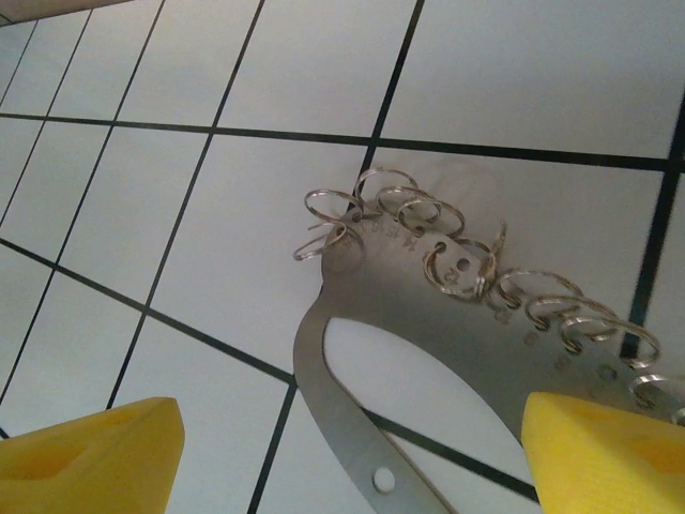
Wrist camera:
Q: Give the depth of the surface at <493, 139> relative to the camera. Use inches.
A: 5.8
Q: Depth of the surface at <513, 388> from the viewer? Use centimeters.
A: 12.4
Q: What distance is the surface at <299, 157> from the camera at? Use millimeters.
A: 191
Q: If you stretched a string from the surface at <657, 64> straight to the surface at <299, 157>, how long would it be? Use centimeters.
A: 13.3
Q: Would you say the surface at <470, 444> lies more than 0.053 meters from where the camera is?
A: yes
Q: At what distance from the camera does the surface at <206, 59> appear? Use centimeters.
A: 24.6
